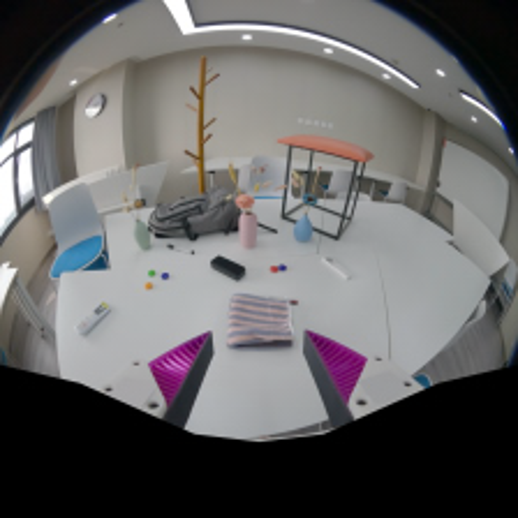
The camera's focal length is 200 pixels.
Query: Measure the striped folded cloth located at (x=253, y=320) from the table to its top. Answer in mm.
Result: 45
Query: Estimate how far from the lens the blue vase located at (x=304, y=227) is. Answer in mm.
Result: 882
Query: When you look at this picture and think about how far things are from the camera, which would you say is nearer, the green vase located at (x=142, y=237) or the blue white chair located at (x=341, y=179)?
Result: green vase
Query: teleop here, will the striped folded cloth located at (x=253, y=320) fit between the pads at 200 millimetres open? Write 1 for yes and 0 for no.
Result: 1
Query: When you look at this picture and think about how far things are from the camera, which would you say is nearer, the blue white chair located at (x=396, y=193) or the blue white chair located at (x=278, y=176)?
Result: blue white chair located at (x=278, y=176)
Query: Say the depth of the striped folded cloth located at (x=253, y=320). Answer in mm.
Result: 538
